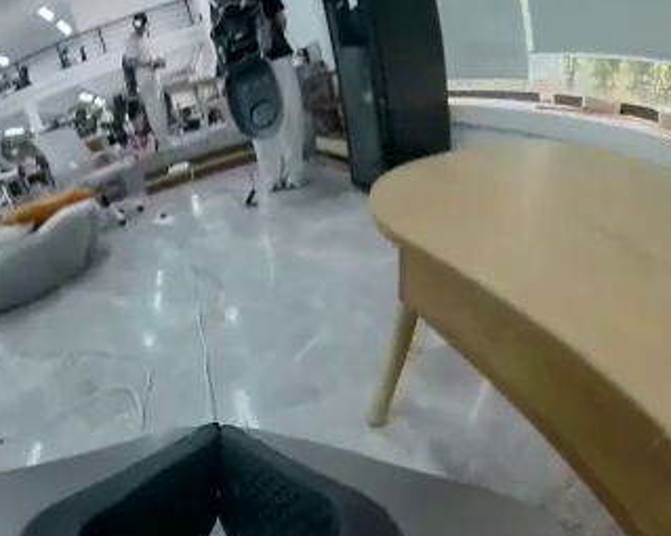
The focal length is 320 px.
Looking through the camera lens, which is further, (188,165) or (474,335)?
(188,165)

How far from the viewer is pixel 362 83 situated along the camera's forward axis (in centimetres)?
142.1

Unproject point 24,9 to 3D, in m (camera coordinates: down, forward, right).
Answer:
(-6.271, 3.691, -6.385)

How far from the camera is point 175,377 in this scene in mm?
732

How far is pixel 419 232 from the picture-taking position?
0.969 ft

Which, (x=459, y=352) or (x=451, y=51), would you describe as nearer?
(x=459, y=352)

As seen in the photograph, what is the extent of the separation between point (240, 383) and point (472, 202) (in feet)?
2.054

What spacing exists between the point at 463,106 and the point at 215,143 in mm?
2739

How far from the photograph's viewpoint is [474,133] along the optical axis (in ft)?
5.358

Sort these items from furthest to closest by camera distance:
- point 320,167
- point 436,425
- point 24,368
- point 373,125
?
1. point 320,167
2. point 373,125
3. point 24,368
4. point 436,425

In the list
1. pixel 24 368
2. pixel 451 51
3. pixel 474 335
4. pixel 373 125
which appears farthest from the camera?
pixel 451 51

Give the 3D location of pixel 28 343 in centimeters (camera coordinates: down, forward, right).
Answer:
(31.3, 84.8, -119.0)

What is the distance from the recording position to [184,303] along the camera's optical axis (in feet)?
3.387

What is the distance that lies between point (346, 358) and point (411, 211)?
518mm

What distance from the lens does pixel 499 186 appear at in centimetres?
37.4

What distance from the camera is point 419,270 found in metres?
0.370

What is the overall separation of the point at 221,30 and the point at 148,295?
148.8 centimetres

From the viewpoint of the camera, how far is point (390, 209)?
0.347 meters

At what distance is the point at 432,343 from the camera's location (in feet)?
2.598

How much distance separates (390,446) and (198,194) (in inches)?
91.67

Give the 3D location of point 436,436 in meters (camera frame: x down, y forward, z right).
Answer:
(0.309, 0.581, 0.204)

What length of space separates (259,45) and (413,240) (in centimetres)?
175.4

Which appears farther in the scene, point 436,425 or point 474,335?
point 436,425
